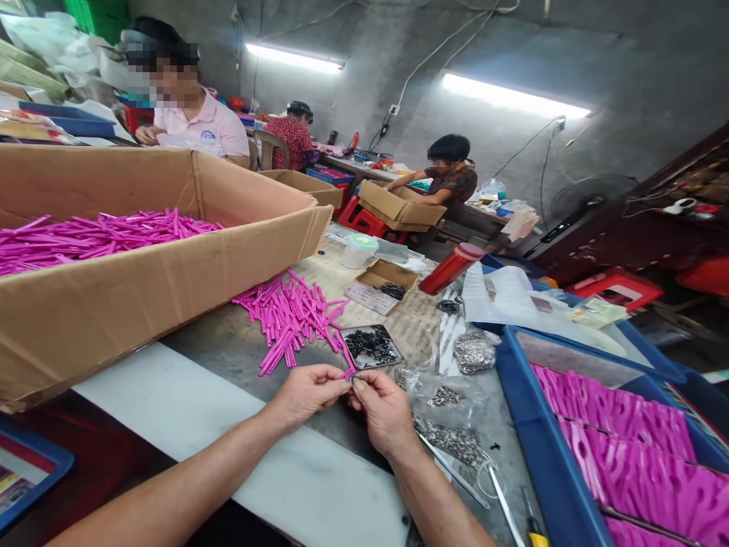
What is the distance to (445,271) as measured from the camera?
2.038 ft

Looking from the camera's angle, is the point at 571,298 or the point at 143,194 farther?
the point at 571,298

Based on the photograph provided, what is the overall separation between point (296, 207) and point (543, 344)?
61.9 cm

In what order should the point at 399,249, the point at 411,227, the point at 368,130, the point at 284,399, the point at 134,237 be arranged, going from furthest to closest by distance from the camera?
the point at 368,130, the point at 411,227, the point at 399,249, the point at 134,237, the point at 284,399

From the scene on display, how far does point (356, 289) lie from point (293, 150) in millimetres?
2060

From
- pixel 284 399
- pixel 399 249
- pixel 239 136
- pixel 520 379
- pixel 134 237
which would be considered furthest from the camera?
pixel 239 136

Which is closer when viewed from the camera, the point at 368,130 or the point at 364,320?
the point at 364,320

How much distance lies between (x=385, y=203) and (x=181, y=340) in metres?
1.42

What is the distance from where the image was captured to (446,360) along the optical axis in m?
0.48

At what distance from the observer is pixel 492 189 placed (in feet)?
7.70

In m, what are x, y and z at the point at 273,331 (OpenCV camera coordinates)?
(-0.152, 0.130, 0.379)

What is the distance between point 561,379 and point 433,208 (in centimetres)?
122.4

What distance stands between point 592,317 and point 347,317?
29.12 inches

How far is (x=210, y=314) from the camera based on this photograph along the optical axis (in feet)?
1.26

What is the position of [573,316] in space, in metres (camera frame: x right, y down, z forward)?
(0.610, 0.168, 0.782)

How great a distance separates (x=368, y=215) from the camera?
5.331ft

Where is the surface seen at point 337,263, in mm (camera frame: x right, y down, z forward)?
(-77, -37, 649)

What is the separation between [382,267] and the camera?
644 millimetres

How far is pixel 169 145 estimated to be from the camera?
62.1 centimetres

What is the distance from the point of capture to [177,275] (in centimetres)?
20.6

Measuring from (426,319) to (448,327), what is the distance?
57 millimetres

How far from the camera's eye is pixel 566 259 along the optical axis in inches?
93.64
